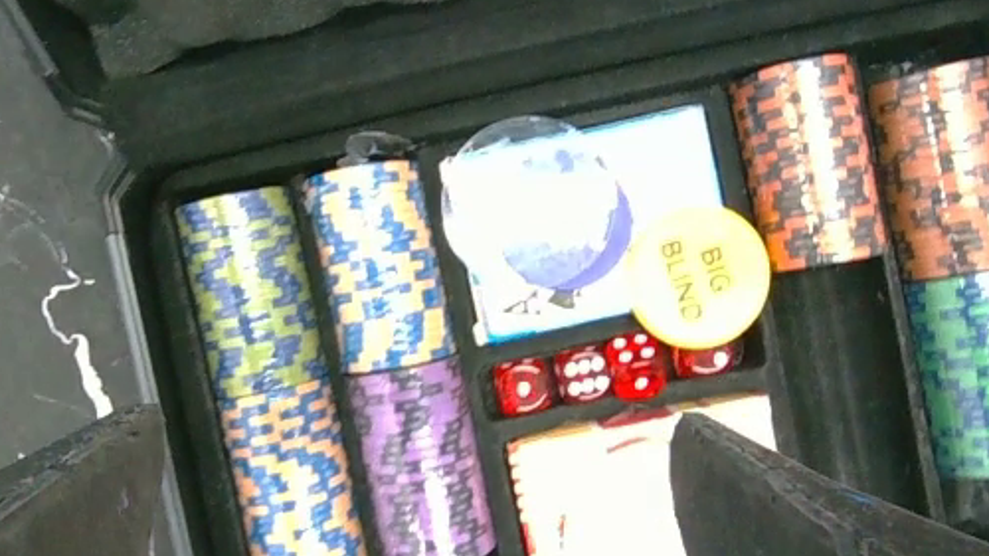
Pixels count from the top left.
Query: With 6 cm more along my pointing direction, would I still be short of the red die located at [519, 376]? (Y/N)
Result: Y
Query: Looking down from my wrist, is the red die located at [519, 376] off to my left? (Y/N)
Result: N
